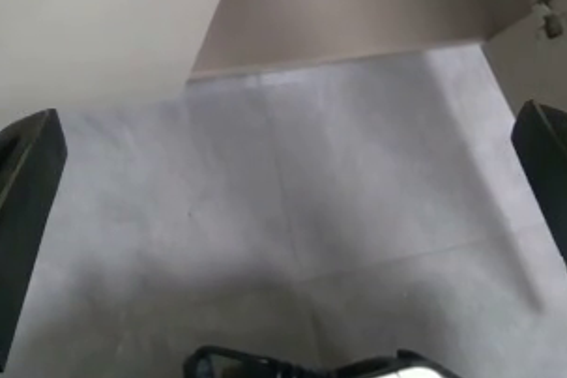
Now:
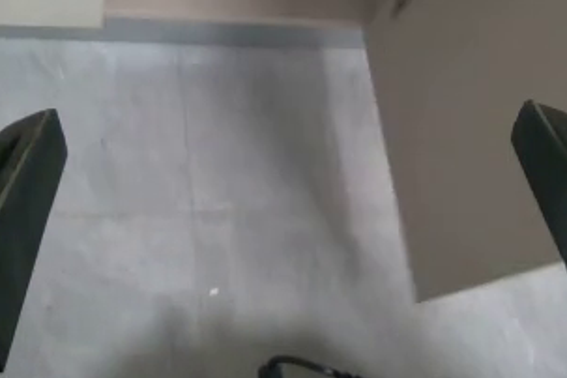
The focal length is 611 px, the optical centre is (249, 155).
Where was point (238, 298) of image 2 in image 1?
hidden
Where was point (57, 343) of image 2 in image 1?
out of view
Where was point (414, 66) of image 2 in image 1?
[566, 107]
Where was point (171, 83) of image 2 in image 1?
[256, 127]
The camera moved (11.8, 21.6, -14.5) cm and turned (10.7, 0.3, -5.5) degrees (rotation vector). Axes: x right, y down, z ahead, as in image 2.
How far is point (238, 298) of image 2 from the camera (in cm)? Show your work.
Match in image 1: hidden, so can't triangulate
Estimated depth ≈ 81.8 cm
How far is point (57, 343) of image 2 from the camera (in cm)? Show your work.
Match in image 1: out of view, so can't triangulate
Estimated depth ≈ 74.5 cm
